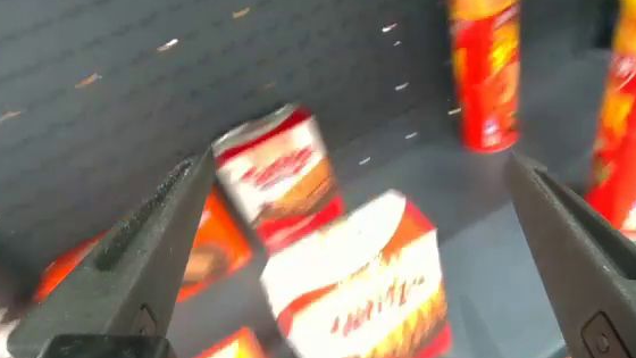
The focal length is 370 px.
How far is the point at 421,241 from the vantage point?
0.215 metres

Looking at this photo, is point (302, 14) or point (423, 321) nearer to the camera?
point (423, 321)

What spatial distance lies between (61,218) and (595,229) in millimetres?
412

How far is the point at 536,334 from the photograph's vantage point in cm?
28.3

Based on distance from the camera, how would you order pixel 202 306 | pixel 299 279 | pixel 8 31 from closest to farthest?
pixel 299 279 → pixel 8 31 → pixel 202 306

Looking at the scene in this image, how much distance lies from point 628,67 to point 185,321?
1.426 feet

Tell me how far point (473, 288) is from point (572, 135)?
0.256 metres

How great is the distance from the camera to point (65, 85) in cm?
31.7

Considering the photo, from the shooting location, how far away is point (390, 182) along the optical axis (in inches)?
18.43

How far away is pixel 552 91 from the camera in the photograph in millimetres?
534

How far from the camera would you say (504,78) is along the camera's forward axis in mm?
394

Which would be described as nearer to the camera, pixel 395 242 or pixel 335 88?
pixel 395 242

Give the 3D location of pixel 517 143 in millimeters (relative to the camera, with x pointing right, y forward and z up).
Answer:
(246, 461, 43)

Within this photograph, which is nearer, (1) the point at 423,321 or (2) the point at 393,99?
(1) the point at 423,321

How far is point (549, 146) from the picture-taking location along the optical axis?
444 mm

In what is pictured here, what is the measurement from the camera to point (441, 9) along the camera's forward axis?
43.8 cm

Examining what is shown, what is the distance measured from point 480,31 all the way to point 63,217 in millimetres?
435

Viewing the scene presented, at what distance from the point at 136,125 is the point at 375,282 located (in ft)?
0.879

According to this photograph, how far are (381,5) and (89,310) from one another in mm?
410

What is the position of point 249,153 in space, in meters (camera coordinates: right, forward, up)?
(-0.064, 0.356, 0.023)

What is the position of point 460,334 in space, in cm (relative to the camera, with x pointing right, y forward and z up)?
(11.5, 29.9, -12.5)

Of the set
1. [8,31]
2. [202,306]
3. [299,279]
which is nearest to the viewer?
[299,279]

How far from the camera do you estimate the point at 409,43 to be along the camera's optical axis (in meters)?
0.436
